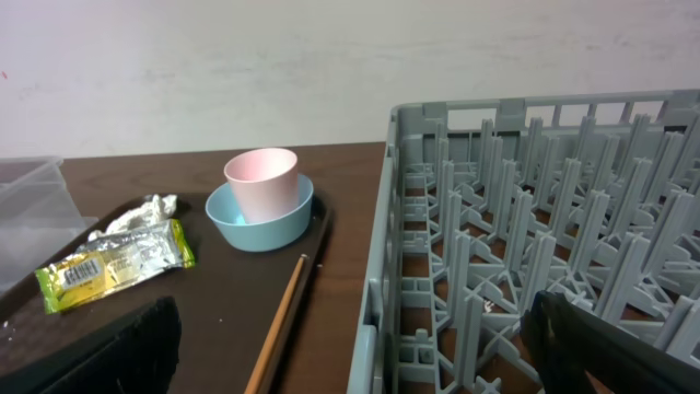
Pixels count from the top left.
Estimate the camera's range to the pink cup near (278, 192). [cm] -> It's about 35.3 cm away.
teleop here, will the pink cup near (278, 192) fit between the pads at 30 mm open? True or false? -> false
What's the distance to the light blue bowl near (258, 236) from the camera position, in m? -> I'd say 0.360 m.
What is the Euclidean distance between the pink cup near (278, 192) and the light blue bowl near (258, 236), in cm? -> Straight line: 5.1 cm.
